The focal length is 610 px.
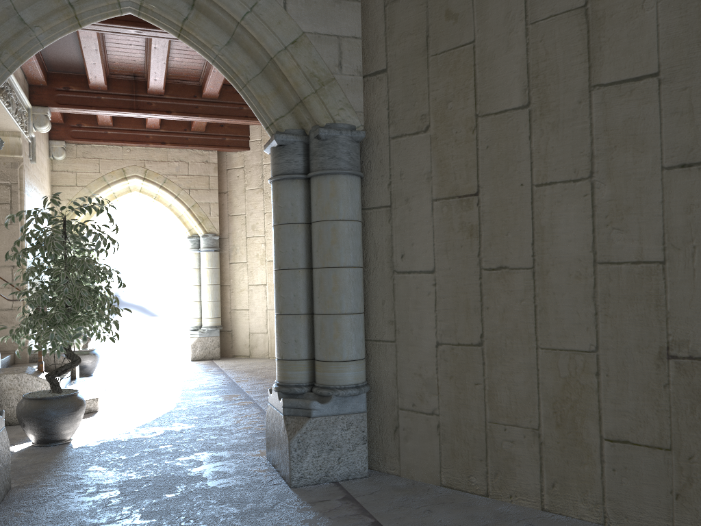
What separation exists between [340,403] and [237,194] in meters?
6.19

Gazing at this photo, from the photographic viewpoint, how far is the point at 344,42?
3032 mm

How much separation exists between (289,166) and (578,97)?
1.39 metres

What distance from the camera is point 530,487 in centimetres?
257

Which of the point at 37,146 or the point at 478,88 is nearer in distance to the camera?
the point at 478,88

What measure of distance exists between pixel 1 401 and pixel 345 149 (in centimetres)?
329

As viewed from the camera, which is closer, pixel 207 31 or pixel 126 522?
pixel 126 522

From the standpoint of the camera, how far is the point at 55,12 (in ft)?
8.99

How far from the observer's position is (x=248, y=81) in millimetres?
3029

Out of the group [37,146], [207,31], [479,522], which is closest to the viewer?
[479,522]

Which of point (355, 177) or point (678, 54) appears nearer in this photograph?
point (678, 54)

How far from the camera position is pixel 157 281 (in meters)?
10.0

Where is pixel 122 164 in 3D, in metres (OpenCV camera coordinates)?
(-3.06, -1.69, 8.12)

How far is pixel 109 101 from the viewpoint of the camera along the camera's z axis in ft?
21.6

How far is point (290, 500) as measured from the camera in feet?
8.99

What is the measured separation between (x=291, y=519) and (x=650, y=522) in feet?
4.55

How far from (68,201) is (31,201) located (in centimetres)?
163

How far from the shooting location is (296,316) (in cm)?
309

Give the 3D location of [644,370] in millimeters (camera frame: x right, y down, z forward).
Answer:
(1092, 293, 2252)

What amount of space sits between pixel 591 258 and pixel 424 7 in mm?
1451

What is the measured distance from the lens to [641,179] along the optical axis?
225 centimetres

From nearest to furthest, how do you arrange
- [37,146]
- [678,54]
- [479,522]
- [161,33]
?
[678,54], [479,522], [161,33], [37,146]

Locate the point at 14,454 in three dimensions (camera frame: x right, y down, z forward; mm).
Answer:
(-2031, 985, 3661)
